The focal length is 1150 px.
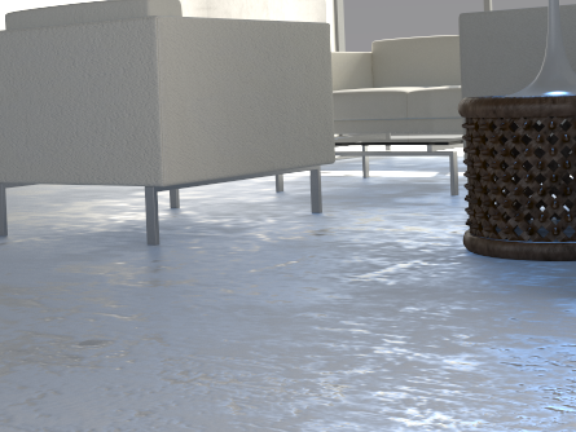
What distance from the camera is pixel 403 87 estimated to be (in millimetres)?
5948

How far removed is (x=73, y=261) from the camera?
2763 mm

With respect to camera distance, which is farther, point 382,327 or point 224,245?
point 224,245

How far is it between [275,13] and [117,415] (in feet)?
25.6

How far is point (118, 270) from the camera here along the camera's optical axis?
2591mm

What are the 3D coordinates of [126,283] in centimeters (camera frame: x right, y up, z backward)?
(-34, -14, -241)

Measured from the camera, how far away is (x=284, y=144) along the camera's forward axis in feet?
11.0

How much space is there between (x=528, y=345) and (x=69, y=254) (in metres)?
1.51

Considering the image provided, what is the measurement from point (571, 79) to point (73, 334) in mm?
1299

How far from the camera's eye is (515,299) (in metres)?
2.06

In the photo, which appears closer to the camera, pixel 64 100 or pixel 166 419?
pixel 166 419

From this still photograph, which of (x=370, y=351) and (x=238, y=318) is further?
(x=238, y=318)

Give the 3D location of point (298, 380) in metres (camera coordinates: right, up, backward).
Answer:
(0.01, -0.22, -1.56)

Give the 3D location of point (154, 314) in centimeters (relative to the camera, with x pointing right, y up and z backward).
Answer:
(-24, -17, -206)

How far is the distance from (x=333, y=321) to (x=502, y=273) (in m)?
0.54

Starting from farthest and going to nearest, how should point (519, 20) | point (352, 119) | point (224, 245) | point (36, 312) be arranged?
point (352, 119), point (519, 20), point (224, 245), point (36, 312)

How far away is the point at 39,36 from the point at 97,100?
28 cm

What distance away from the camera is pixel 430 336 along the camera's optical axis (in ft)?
5.87

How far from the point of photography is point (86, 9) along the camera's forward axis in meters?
3.13

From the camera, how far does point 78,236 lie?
10.7 feet

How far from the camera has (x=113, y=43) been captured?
299 centimetres

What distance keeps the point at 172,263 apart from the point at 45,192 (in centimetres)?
235

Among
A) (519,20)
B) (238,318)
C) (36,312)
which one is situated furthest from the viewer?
(519,20)
